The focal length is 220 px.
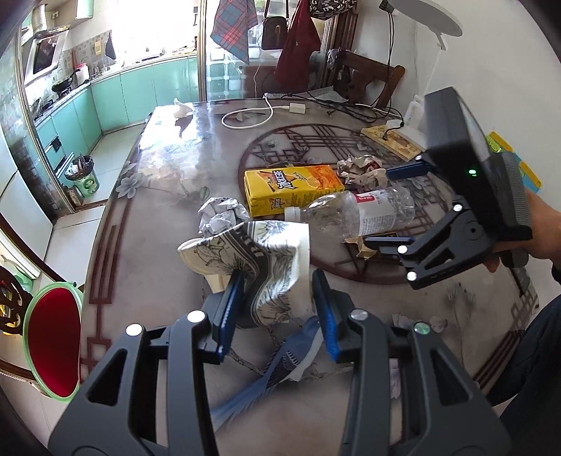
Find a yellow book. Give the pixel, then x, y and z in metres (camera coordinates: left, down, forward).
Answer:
(393, 140), at (-0.314, -0.219, 0.509)

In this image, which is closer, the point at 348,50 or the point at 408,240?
the point at 408,240

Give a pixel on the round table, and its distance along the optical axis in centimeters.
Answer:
(168, 196), 29.9 centimeters

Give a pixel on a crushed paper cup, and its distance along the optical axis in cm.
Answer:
[267, 263], 10.8 cm

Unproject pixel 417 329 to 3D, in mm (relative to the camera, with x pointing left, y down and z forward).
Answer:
(-51, 41, 60)

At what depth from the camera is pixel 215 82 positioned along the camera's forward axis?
3.073 ft

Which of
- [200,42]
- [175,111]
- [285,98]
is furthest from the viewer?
[200,42]

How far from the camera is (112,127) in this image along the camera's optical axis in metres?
1.899

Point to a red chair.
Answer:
(53, 337)

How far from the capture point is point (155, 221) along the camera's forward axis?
268 millimetres

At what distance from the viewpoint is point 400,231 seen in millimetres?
301

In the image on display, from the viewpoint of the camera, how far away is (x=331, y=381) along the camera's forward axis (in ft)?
0.540

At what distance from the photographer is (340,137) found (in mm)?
479

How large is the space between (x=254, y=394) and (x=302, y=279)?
148 millimetres

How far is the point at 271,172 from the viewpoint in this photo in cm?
29.5

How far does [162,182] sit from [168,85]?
2356mm

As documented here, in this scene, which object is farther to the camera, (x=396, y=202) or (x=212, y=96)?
(x=212, y=96)

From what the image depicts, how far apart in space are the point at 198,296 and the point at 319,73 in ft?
4.154

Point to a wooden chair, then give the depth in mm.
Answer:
(368, 77), 760 mm

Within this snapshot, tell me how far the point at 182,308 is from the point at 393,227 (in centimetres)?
27.3

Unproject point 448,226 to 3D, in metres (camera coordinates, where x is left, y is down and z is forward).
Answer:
(-0.137, 0.005, 0.136)

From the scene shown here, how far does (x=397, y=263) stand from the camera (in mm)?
260
